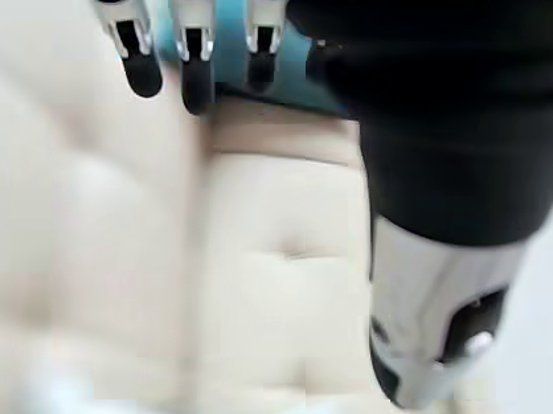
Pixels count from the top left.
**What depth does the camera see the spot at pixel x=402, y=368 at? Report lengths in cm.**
9.7 centimetres.

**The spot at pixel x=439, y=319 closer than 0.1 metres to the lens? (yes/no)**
Yes.

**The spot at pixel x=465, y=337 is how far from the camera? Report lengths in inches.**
3.4 inches.

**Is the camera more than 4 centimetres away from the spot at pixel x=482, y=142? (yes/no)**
Yes.

